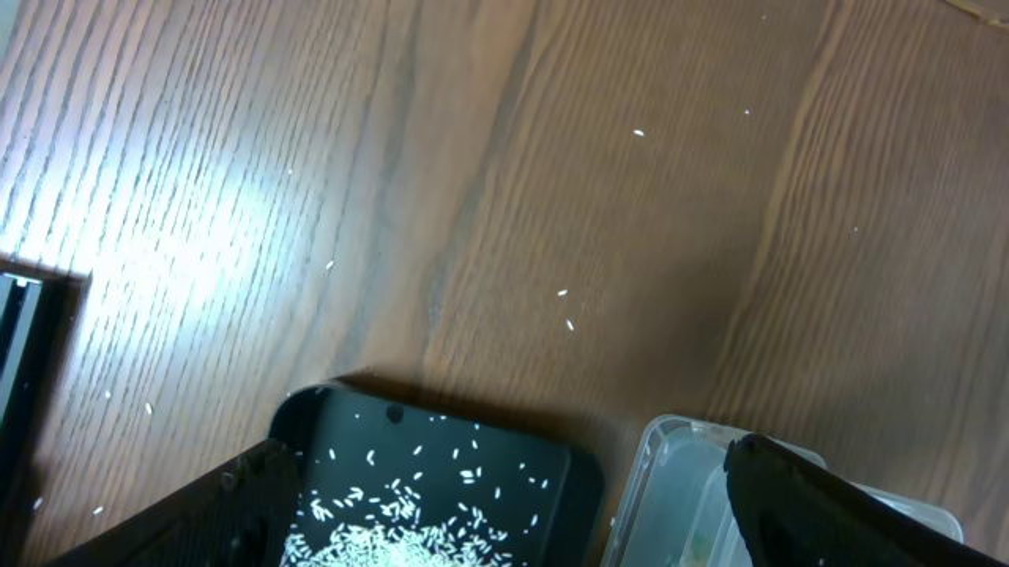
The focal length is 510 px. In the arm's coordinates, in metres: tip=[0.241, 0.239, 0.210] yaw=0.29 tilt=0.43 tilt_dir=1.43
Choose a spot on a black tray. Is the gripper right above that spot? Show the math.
Black tray: pixel (316, 426)
Going straight down, the gripper lands at: (437, 315)
Offset right in the image ≈ -0.073 m
Offset up in the image ≈ -0.065 m
Image right, in the arm's axes = (cos(yaw), sin(yaw)) = (cos(0.29), sin(0.29)) = (0.958, 0.286)
Image up, in the arm's axes = (-sin(yaw), cos(yaw)) = (-0.286, 0.958)
Move = offset right * image right + offset up * image up = -0.073 * (0.958, 0.286) + (-0.065) * (-0.286, 0.958) = (-0.051, -0.083) m
Target = tip + move = (0.241, 0.239) + (-0.051, -0.083) = (0.190, 0.156) m
Distance to move = sqrt((-0.051)^2 + (-0.083)^2) = 0.097 m
Lined up (within 0.02 m)? 0.097 >= 0.02, so no
